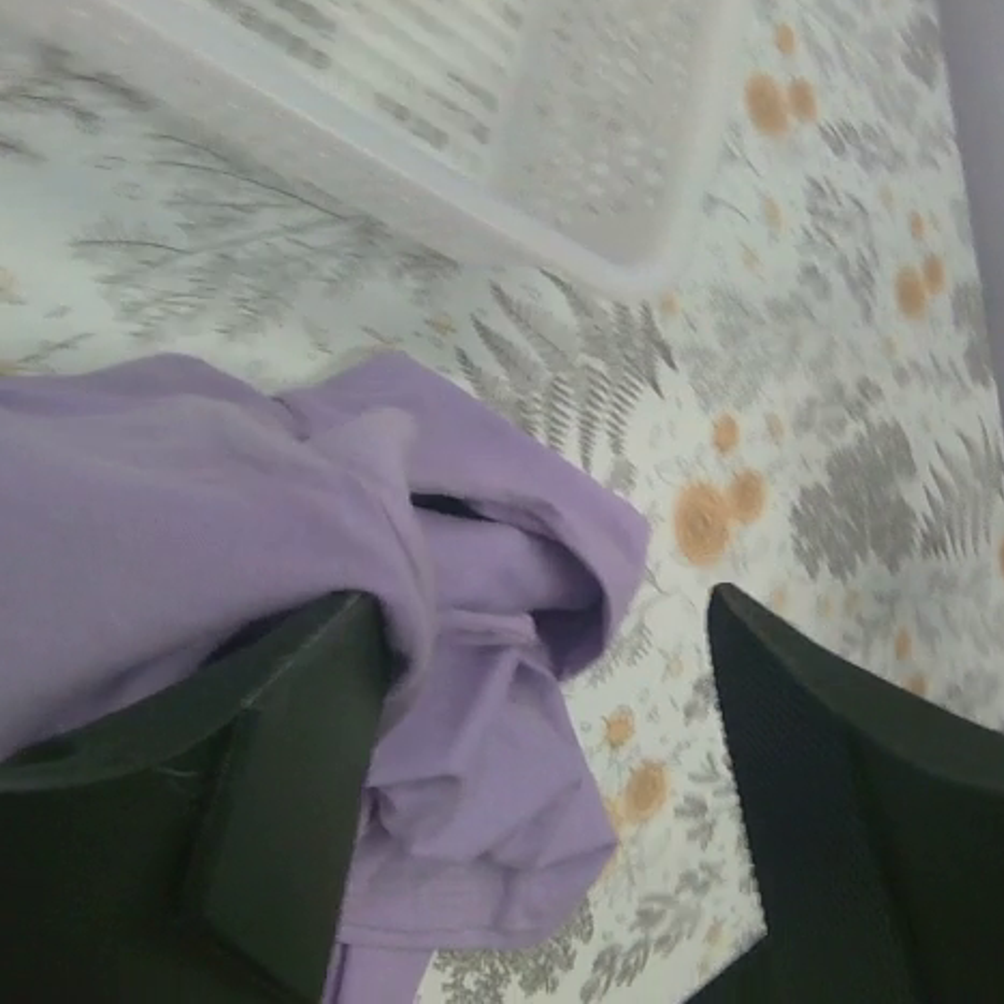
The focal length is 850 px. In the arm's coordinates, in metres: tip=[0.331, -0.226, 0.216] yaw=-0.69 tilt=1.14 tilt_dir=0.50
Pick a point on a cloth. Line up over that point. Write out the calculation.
Cloth: pixel (512, 553)
Going straight down, the gripper lands at: (206, 597)
Offset right in the image ≈ 0.093 m
Offset up in the image ≈ 0.017 m
Image right, in the arm's axes = (cos(yaw), sin(yaw)) = (cos(-0.69), sin(-0.69)) = (0.771, -0.637)
Image up, in the arm's axes = (-sin(yaw), cos(yaw)) = (0.637, 0.771)
Move = offset right * image right + offset up * image up = 0.093 * (0.771, -0.637) + 0.017 * (0.637, 0.771) = (0.083, -0.046) m
Goal = tip + move = (0.331, -0.226) + (0.083, -0.046) = (0.414, -0.272) m
Length of the move = sqrt(0.083^2 + (-0.046)^2) = 0.095 m
Already lined up (within 0.02 m)? 0.095 >= 0.02, so no
